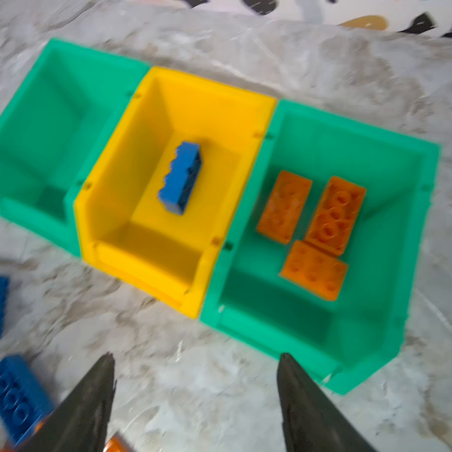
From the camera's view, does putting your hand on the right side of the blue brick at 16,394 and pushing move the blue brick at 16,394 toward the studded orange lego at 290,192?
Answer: No.
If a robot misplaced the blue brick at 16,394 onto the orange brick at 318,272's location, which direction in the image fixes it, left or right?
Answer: Left.
